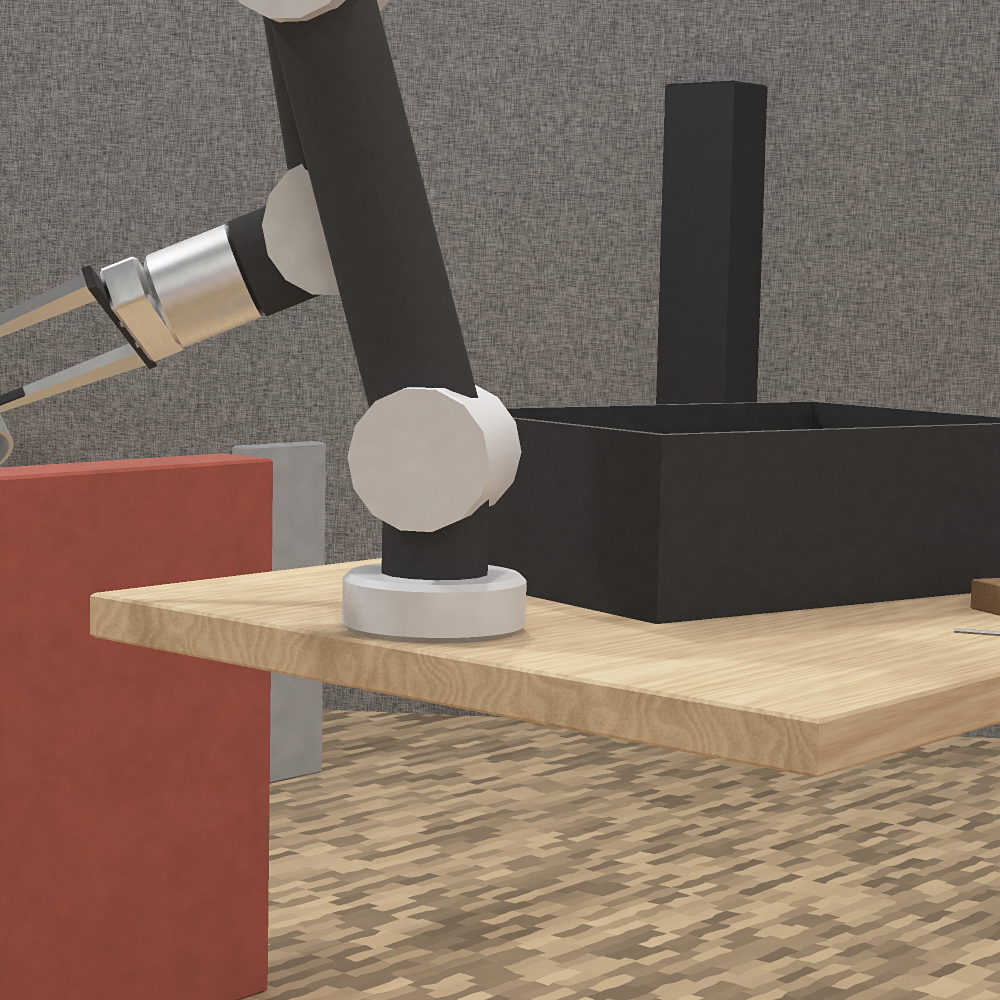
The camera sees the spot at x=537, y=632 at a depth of 1.33 m.
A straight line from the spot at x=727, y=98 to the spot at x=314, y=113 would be 3.26 m long.
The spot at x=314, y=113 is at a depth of 1.29 m.
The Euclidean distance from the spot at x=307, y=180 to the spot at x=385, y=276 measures 0.10 m.
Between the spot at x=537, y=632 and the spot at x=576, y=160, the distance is 3.34 m.
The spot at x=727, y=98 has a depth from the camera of 4.44 m.
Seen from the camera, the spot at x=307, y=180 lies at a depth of 1.34 m.
